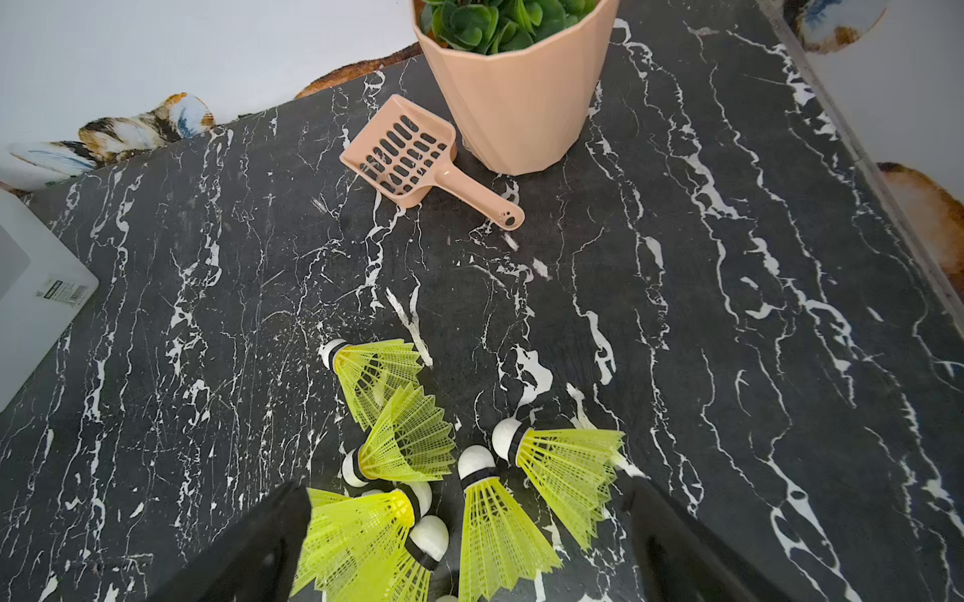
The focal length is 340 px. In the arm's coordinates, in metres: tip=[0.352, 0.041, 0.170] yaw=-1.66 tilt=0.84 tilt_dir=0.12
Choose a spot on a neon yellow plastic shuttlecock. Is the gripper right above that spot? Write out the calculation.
Neon yellow plastic shuttlecock: pixel (406, 435)
Spot straight below the gripper: (518, 464)
Offset right in the image ≈ -0.087 m
Offset up in the image ≈ 0.016 m
Image right, in the arm's axes = (cos(yaw), sin(yaw)) = (cos(-1.66), sin(-1.66)) = (-0.089, -0.996)
Image up, in the arm's axes = (-sin(yaw), cos(yaw)) = (0.996, -0.089)
Move = offset right × image right + offset up × image up = -0.087 × (-0.089, -0.996) + 0.016 × (0.996, -0.089) = (0.024, 0.085) m
Target = tip + move = (0.352, 0.041) + (0.024, 0.085) = (0.376, 0.126) m
Length of the move = √(0.024² + 0.085²) = 0.088 m
Lined up (within 0.02 m)? 0.088 ≥ 0.02, so no
